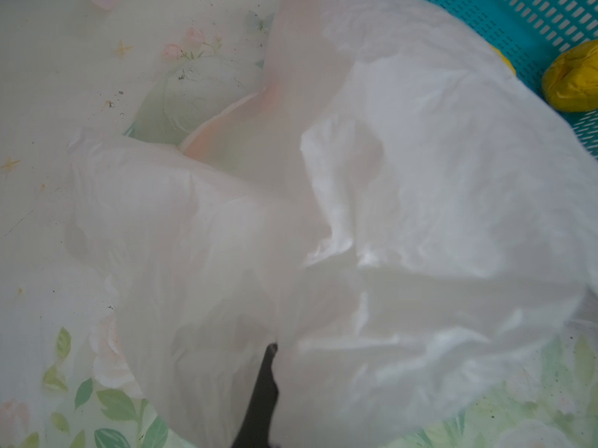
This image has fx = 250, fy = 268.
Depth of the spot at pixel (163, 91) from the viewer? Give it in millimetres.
The camera is 320 mm from the spot at pixel (163, 91).
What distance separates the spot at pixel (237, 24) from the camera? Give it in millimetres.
Approximately 344 mm.
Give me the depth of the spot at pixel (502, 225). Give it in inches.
Estimated at 2.6 in.
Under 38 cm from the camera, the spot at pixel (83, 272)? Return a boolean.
true
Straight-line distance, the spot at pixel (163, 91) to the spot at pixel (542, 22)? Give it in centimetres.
That's roughly 49.8 cm.
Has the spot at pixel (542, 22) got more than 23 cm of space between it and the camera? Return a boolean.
true
